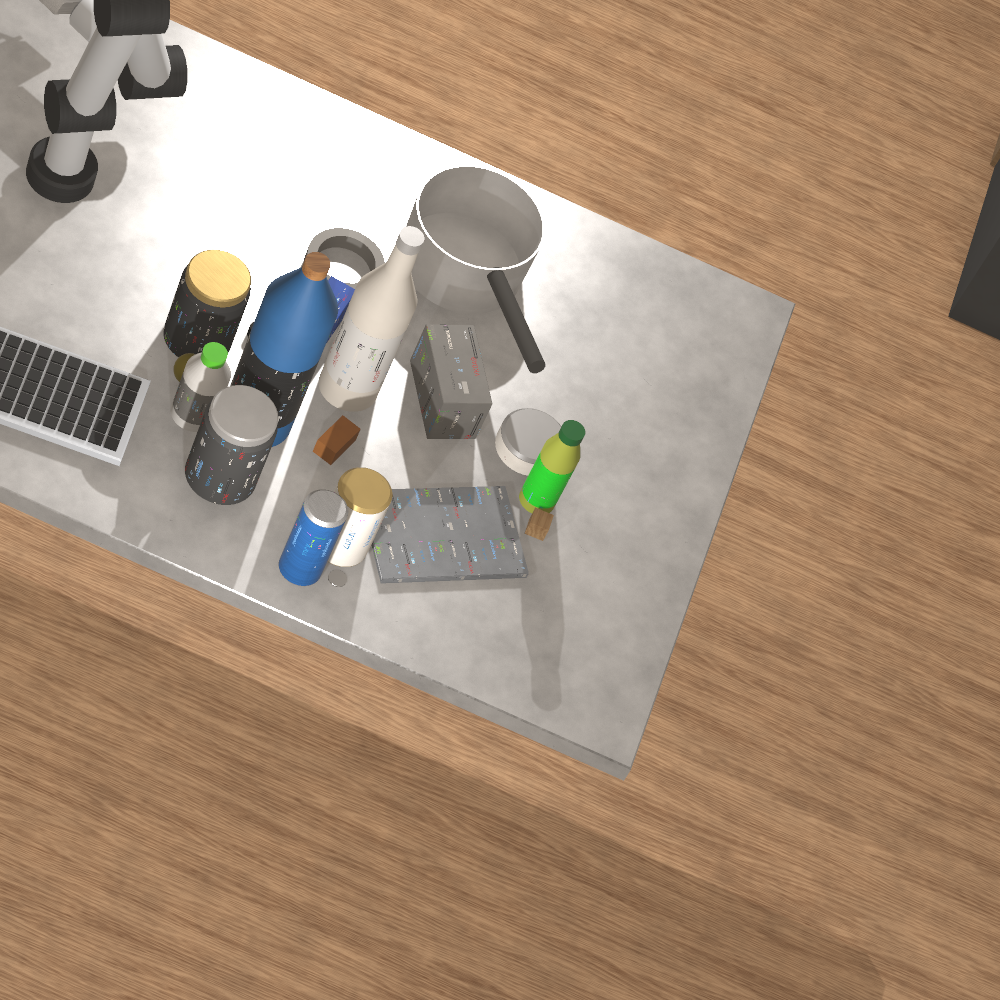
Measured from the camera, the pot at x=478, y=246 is 4.3m away.
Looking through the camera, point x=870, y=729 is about 4.8m away.
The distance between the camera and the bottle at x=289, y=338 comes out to 3.8m.
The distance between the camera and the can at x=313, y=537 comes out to 3.8m.
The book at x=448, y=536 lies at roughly 4.0m from the camera.
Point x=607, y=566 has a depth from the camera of 4.0m.
